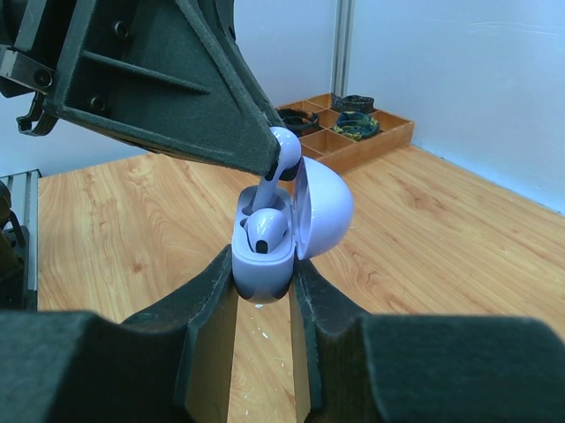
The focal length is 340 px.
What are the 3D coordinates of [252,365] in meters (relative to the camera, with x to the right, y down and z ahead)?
(-0.026, 0.153, 0.334)

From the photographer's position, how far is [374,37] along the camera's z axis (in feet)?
2.537

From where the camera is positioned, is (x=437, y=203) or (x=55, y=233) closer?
(x=55, y=233)

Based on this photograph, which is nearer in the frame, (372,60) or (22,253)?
(22,253)

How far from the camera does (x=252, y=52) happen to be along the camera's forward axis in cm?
76.2

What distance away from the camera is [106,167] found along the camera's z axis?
2.218ft

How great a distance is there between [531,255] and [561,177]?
0.178m

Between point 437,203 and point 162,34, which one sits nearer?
point 162,34

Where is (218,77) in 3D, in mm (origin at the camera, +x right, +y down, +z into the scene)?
(-21, -46, 119)

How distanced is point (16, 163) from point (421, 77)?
815mm

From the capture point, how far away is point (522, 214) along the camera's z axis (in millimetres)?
527

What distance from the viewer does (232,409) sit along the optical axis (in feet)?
0.985

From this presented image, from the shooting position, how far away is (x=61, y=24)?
12.9cm

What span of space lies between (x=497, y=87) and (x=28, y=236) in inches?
30.85

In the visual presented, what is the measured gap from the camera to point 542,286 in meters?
0.409

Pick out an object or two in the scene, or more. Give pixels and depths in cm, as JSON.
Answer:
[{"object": "open charging case", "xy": [326, 212], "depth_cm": 10.2}]

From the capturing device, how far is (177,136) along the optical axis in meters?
0.122

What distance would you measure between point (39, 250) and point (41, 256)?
0.016m
